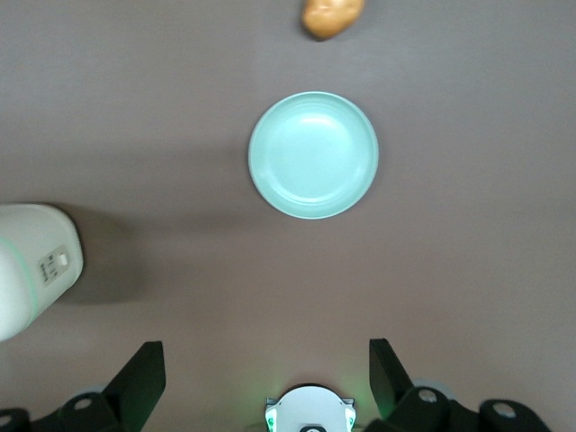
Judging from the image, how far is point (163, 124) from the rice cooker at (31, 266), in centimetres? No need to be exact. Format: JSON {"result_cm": 27}
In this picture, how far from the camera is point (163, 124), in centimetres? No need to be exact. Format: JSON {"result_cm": 54}
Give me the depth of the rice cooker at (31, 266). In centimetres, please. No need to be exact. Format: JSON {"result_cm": 47}
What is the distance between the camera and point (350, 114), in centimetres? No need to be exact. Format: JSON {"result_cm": 53}
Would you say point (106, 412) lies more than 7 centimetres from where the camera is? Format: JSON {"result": true}
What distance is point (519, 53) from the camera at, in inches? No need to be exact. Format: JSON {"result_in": 20}
